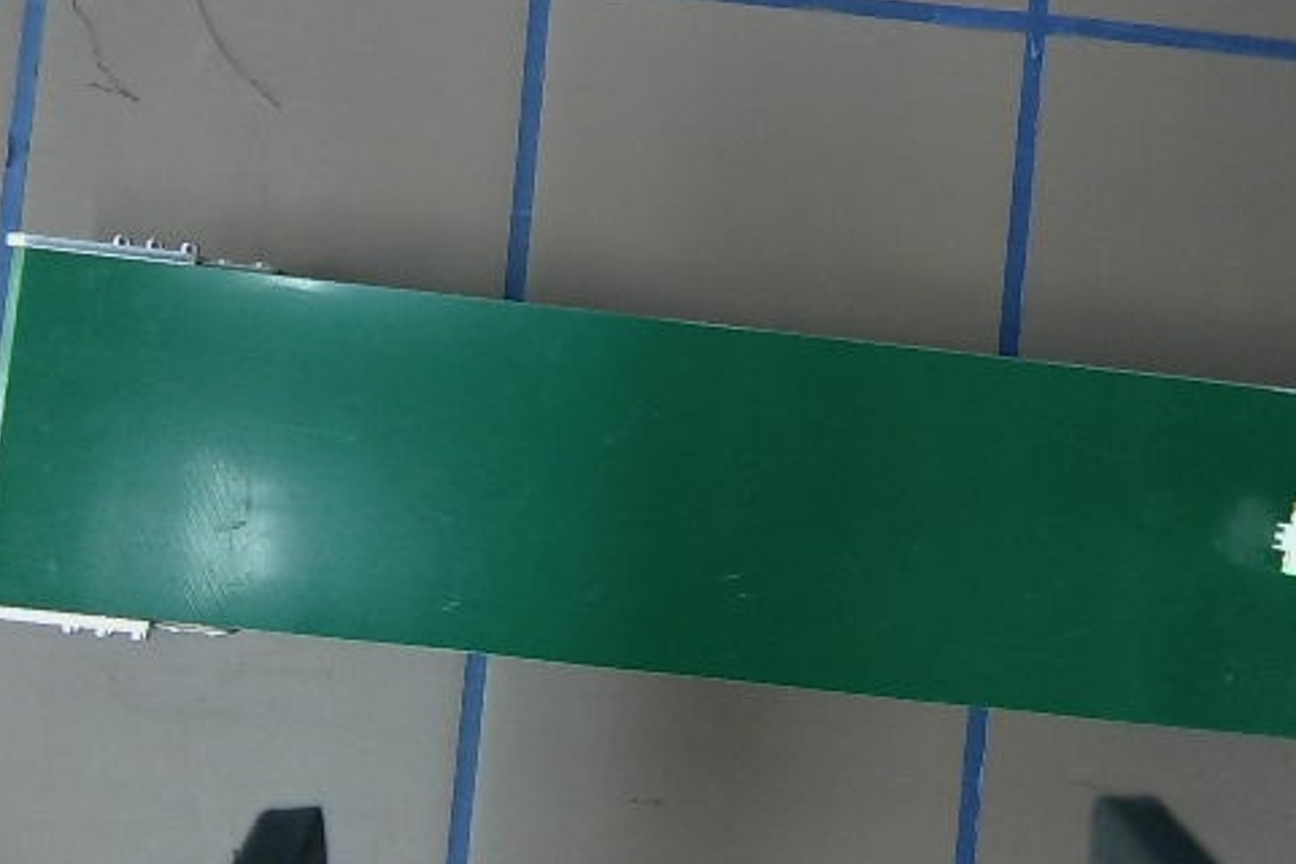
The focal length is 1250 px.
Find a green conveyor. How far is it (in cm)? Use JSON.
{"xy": [244, 452], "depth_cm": 52.5}
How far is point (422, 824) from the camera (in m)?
0.589
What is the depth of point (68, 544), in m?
0.522
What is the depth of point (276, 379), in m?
0.527
